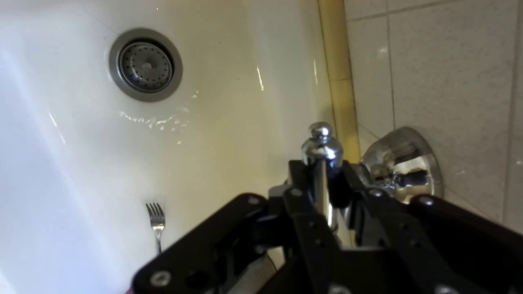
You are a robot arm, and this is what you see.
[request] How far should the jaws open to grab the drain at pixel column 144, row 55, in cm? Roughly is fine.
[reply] 12 centimetres
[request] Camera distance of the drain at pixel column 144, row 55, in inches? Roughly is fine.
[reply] 20 inches
